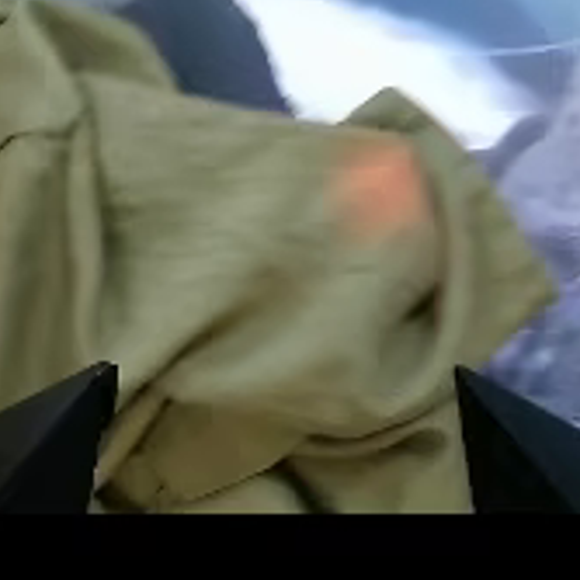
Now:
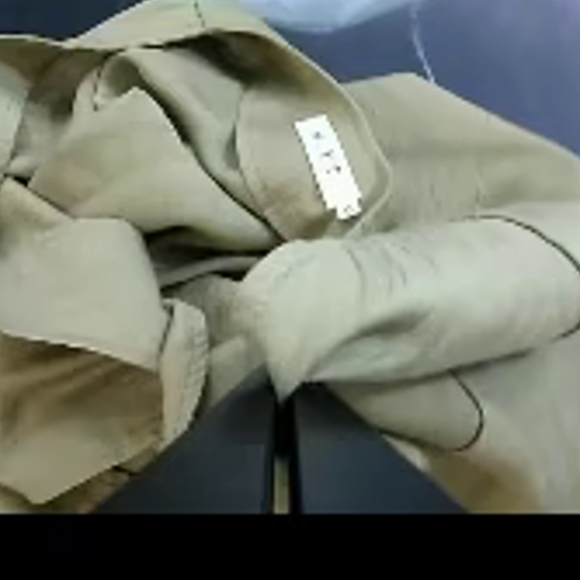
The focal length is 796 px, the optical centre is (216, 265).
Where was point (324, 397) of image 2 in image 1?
on the gripper
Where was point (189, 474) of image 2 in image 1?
on the gripper
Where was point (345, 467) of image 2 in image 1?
on the gripper
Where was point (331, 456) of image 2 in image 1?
on the gripper
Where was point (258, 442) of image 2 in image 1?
on the gripper
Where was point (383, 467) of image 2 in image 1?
on the gripper
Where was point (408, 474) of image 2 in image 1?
on the gripper
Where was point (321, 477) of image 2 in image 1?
on the gripper
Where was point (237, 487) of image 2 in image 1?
on the gripper
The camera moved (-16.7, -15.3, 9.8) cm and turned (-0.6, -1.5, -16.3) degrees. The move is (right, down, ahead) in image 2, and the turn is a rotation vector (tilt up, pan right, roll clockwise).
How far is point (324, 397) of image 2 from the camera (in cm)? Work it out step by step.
Match in image 1: it moves with the camera, so can't triangulate
Depth ≈ 14.4 cm
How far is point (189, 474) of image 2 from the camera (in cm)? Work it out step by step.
Match in image 1: it moves with the camera, so can't triangulate
Depth ≈ 11.3 cm
